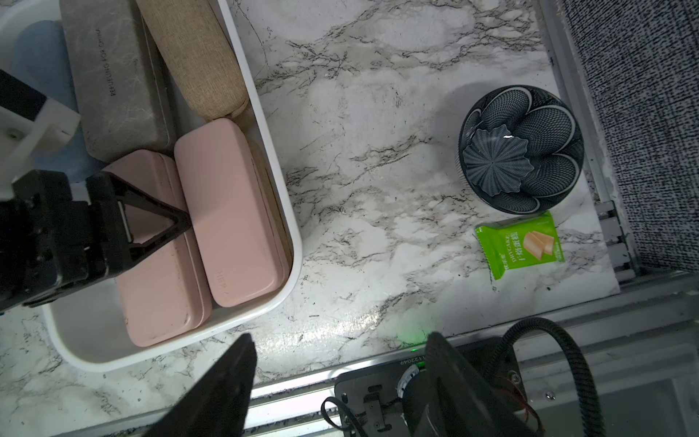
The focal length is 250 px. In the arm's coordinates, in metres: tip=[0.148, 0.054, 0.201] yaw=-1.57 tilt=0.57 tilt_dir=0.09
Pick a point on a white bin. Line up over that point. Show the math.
White bin: pixel (235, 322)
Going straight down, the gripper lands at: (353, 278)
Offset right in the picture: about -0.107 m
Offset up in the picture: about -0.029 m
Picture right, in the arm's axes = (cos(yaw), sin(yaw)) = (cos(-1.57), sin(-1.57)) = (0.001, -1.000)
Picture up, in the arm's axes = (-sin(yaw), cos(yaw)) = (1.000, 0.001)
Move = offset right * picture right + offset up * picture up = -0.107 * (0.001, -1.000) + (-0.029) * (1.000, 0.001) = (-0.029, 0.107) m
Target = tip + move = (0.148, 0.054) + (-0.029, 0.107) = (0.119, 0.161) m
Distance to move = sqrt((-0.029)^2 + 0.107^2) = 0.111 m
Already lined up (within 0.02 m)? 0.111 >= 0.02, so no
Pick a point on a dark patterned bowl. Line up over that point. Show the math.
Dark patterned bowl: pixel (522, 151)
Going straight down, the gripper lands at: (353, 278)
Offset right in the picture: about 0.188 m
Offset up in the picture: about 0.134 m
Picture right, in the arm's axes = (cos(yaw), sin(yaw)) = (cos(-1.57), sin(-1.57)) = (0.001, -1.000)
Picture up, in the arm's axes = (-sin(yaw), cos(yaw)) = (1.000, 0.001)
Move = offset right * picture right + offset up * picture up = 0.188 * (0.001, -1.000) + 0.134 * (1.000, 0.001) = (0.134, -0.188) m
Target = tip + move = (0.148, 0.054) + (0.134, -0.188) = (0.282, -0.134) m
Distance to move = sqrt(0.134^2 + (-0.188)^2) = 0.231 m
Already lined up (within 0.02 m)? 0.231 >= 0.02, so no
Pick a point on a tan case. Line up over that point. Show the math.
Tan case: pixel (193, 52)
Going straight down, the gripper lands at: (353, 278)
Offset right in the picture: about -0.152 m
Offset up in the picture: about 0.208 m
Picture right, in the arm's axes = (cos(yaw), sin(yaw)) = (cos(-1.57), sin(-1.57)) = (0.001, -1.000)
Picture up, in the arm's axes = (-sin(yaw), cos(yaw)) = (1.000, 0.001)
Move = offset right * picture right + offset up * picture up = -0.152 * (0.001, -1.000) + 0.208 * (1.000, 0.001) = (0.208, 0.152) m
Target = tip + move = (0.148, 0.054) + (0.208, 0.152) = (0.356, 0.206) m
Distance to move = sqrt(0.208^2 + 0.152^2) = 0.258 m
Already lined up (within 0.02 m)? 0.258 >= 0.02, so no
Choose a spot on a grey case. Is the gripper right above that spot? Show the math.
Grey case: pixel (113, 76)
Going straight down, the gripper lands at: (353, 278)
Offset right in the picture: about -0.234 m
Offset up in the picture: about 0.190 m
Picture right, in the arm's axes = (cos(yaw), sin(yaw)) = (cos(-1.57), sin(-1.57)) = (0.001, -1.000)
Picture up, in the arm's axes = (-sin(yaw), cos(yaw)) = (1.000, 0.001)
Move = offset right * picture right + offset up * picture up = -0.234 * (0.001, -1.000) + 0.190 * (1.000, 0.001) = (0.190, 0.234) m
Target = tip + move = (0.148, 0.054) + (0.190, 0.234) = (0.338, 0.288) m
Distance to move = sqrt(0.190^2 + 0.234^2) = 0.301 m
Lined up (within 0.02 m)? 0.301 >= 0.02, so no
